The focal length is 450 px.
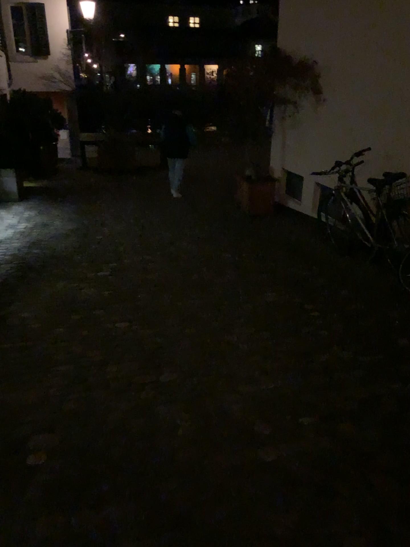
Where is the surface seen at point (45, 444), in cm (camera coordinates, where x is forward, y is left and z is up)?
(200, 70, -78)

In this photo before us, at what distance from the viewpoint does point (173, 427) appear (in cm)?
213

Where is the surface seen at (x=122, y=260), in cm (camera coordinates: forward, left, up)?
(473, 86, 7)

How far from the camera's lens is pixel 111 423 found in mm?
2154

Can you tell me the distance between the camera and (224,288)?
4.00 metres

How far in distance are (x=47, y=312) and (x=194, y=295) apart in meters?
1.18

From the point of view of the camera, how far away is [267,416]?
87.7 inches

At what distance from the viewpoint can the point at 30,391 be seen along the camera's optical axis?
2400mm

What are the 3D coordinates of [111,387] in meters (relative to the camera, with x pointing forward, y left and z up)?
(2.45, 0.50, -0.65)

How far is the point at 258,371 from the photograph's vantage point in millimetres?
2646

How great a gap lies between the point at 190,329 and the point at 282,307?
0.84m

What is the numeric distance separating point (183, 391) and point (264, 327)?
3.29 ft

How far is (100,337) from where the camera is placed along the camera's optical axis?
3.02 metres

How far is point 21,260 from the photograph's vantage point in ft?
15.2

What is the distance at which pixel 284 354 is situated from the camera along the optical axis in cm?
285
